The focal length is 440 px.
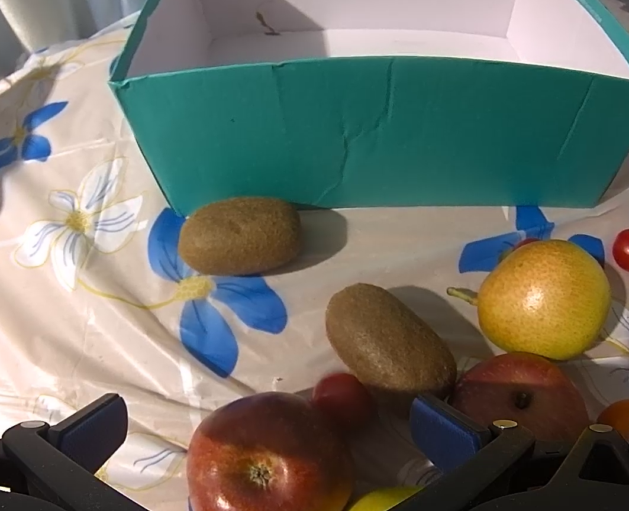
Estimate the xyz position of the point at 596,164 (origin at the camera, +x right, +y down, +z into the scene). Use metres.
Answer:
(0.167, -0.056, 0.219)

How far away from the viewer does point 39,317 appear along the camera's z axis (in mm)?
233

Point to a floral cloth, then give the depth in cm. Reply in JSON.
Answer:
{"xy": [41, 278], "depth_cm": 24.7}

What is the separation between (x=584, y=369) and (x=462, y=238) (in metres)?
0.103

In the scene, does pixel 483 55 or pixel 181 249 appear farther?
pixel 483 55

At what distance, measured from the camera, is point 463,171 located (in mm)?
231

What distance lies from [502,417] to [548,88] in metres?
0.146

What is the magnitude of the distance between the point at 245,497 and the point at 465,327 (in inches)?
5.55

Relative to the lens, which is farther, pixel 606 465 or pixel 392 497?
pixel 392 497

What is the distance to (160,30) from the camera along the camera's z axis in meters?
0.234

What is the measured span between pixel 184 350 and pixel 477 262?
0.168 meters

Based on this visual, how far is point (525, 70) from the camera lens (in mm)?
168

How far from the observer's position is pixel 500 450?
8.3cm

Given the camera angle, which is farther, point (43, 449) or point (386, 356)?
point (386, 356)

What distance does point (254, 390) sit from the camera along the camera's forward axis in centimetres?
21.0

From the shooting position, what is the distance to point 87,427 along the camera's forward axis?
0.099 metres

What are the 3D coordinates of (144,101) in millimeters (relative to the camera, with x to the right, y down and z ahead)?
(-75, -72, 182)

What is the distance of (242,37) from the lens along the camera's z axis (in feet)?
1.180
